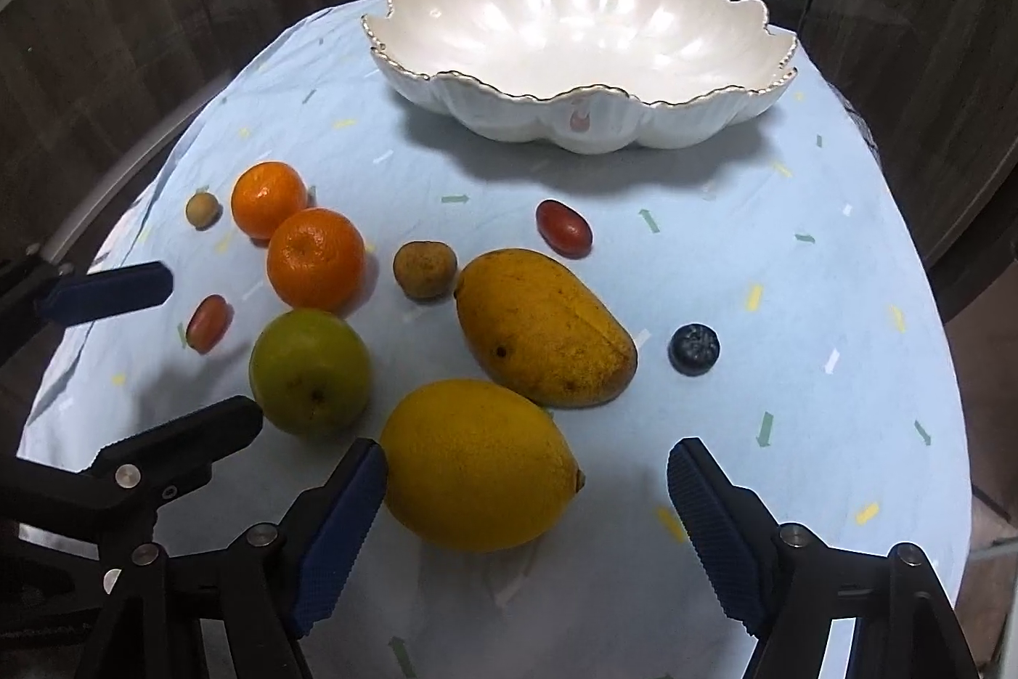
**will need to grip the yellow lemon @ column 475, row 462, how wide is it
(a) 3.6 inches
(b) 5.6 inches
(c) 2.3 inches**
c

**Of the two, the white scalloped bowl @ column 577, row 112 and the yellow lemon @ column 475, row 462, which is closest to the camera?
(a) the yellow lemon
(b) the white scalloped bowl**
a

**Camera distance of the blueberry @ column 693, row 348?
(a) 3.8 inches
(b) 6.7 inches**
b

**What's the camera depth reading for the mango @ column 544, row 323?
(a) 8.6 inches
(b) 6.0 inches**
b

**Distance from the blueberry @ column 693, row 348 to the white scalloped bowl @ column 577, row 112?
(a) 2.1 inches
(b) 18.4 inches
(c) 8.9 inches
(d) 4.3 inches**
d

